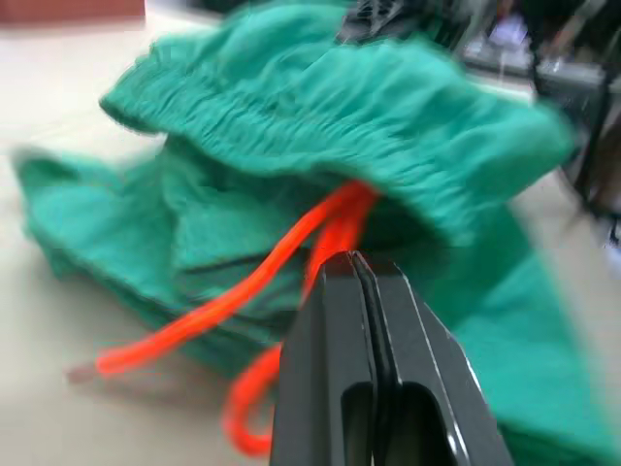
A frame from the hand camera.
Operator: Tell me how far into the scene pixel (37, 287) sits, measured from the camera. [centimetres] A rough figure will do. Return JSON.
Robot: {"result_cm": 15}
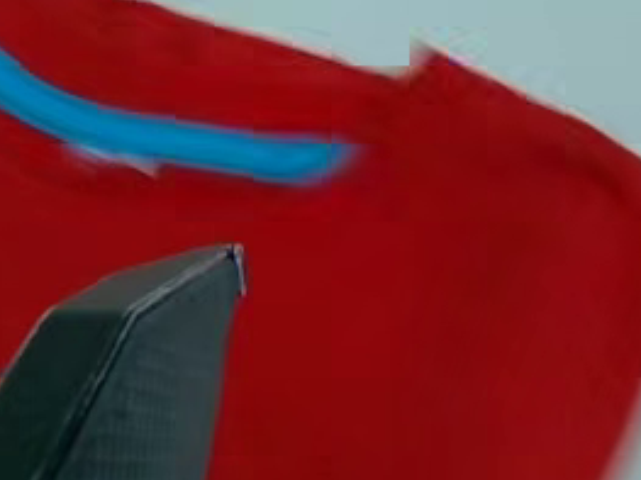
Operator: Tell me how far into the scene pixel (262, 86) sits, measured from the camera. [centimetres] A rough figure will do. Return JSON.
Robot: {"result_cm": 23}
